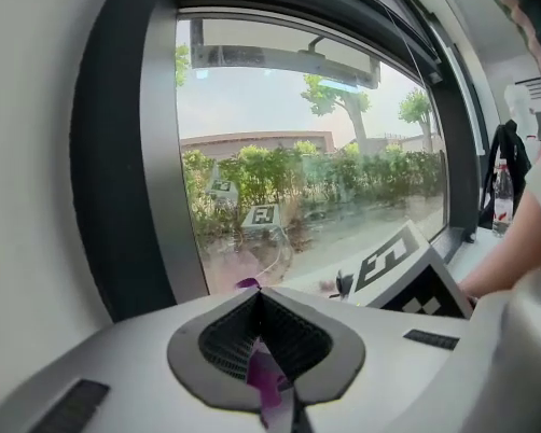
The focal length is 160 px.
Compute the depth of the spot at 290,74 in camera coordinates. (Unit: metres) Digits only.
0.452

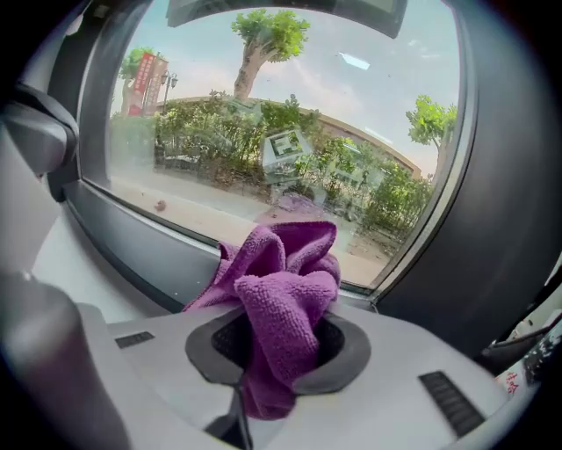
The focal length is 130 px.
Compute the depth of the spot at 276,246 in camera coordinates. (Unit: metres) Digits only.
0.089

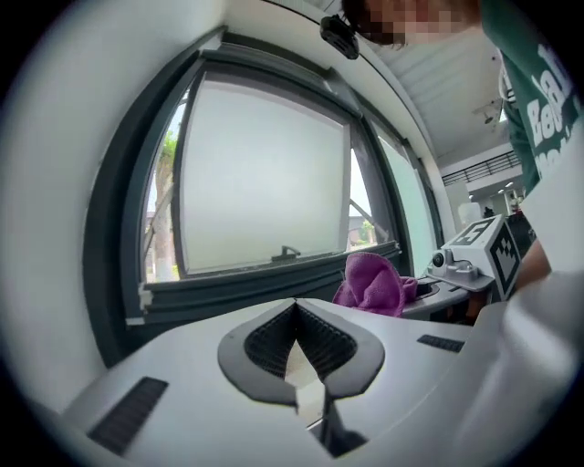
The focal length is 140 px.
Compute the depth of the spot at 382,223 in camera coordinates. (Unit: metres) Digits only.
0.563

